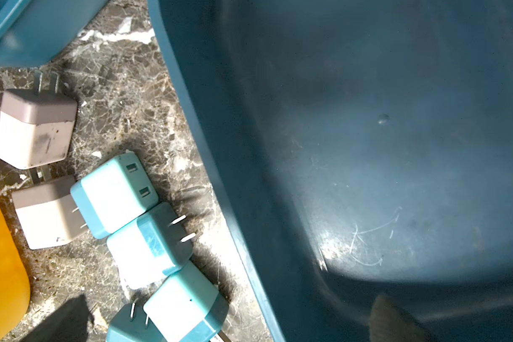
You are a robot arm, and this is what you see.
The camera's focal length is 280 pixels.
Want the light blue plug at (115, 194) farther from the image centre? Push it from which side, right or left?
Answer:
Right.
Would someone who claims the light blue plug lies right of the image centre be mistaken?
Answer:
Yes.
